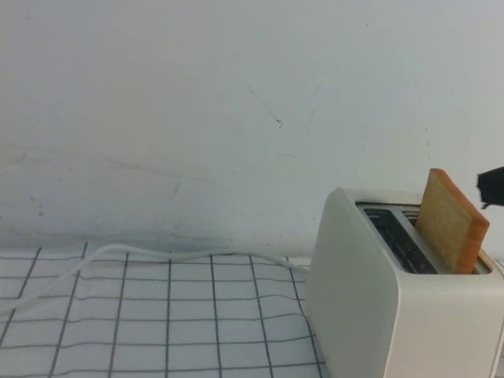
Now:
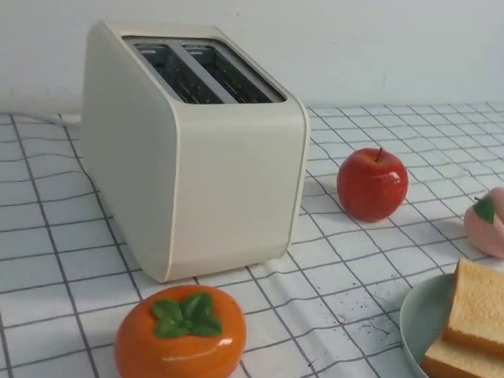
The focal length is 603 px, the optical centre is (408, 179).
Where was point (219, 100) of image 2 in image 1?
[432, 266]
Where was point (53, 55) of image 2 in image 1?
[287, 207]
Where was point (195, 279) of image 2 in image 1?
out of view
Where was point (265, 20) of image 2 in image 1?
[464, 180]
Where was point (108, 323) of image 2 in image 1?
out of view
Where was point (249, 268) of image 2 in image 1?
out of view
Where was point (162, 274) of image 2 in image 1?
out of view
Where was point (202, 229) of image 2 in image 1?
out of view
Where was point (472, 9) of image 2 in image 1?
out of view
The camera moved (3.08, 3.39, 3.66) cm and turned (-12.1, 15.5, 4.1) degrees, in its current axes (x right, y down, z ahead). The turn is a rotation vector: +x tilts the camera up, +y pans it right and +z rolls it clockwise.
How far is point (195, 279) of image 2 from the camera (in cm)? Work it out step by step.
Same point in image 1: out of view, so can't triangulate
Depth ≈ 52.6 cm
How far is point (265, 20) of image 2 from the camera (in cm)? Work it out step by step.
Same point in image 1: (464, 180)
Lens distortion: small
Without the rotation = (464, 180) rotated by (12.1, -15.5, -4.1) degrees = (294, 51)
Shift in y = 51 - 20 = 31 px
Pixels from centre = 51 - 179 = -128 px
Depth = (focal length · move down - pixels from centre · move ahead) / shift = (603 · 3.39 - (-128) · 3.66) / 31 = (2044.17 - (-468.48)) / 31 = 2512.65 / 31 = 81.1 cm
